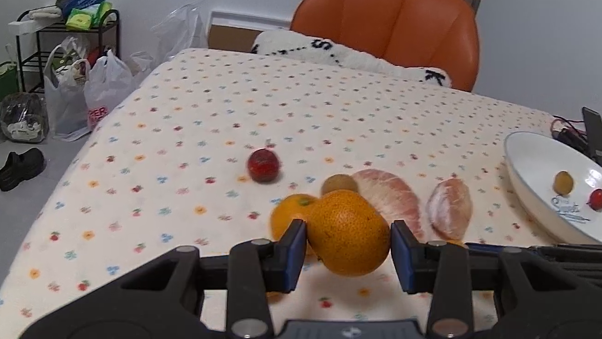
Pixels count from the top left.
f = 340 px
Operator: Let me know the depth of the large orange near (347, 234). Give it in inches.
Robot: Approximately 5.6 inches.
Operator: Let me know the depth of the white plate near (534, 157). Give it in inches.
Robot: Approximately 15.0 inches.
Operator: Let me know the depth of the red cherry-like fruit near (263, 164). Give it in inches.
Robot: Approximately 9.9 inches.
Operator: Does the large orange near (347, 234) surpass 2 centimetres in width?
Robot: Yep
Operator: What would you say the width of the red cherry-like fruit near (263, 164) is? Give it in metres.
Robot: About 0.025 metres across.
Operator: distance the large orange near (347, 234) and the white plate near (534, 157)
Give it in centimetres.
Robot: About 32.9 centimetres, straight-line.
